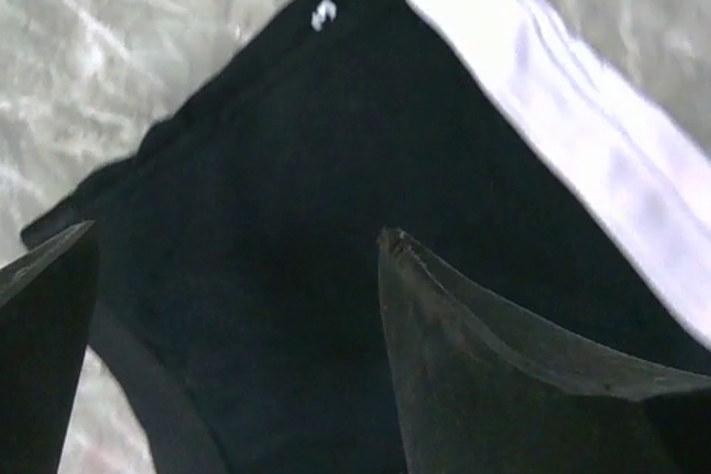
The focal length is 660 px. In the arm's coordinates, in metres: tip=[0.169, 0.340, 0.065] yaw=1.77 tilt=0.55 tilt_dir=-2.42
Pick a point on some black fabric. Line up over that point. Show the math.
Black fabric: pixel (344, 139)
Spot straight below the gripper: (292, 156)
Offset right in the image ≈ 0.015 m
Offset up in the image ≈ 0.007 m
Image right, in the arm's axes = (cos(yaw), sin(yaw)) = (cos(1.77), sin(1.77)) = (-0.198, 0.980)
Image up, in the arm's axes = (-sin(yaw), cos(yaw)) = (-0.980, -0.198)
Move = offset right · image right + offset up · image up = 0.015 · (-0.198, 0.980) + 0.007 · (-0.980, -0.198) = (-0.010, 0.013) m
Goal = tip + move = (0.169, 0.340) + (-0.010, 0.013) = (0.159, 0.353) m
Distance to move = √((-0.010)² + 0.013²) = 0.016 m
Lined up before moving (within 0.02 m)? 0.016 < 0.02, so yes
